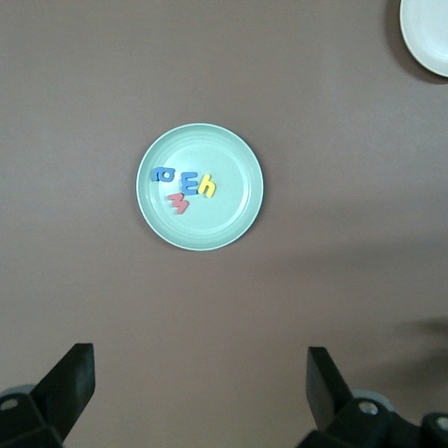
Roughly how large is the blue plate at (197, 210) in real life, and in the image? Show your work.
Actual size ≈ 20.1 cm
Opposite edges: (199, 123), (199, 250)
Size in the image = 250 - 123 = 127 px
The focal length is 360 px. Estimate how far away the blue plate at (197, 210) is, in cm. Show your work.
Depth = focal length × actual size / size in the image = 360 × 20.1 / 127 = 57.0 cm
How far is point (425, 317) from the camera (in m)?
0.635
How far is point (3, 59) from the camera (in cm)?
56.4
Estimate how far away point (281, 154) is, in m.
0.594
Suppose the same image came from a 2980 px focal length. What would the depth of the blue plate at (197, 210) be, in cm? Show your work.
Depth = focal length × actual size / size in the image = 2980 × 20.1 / 127 = 471.6 cm
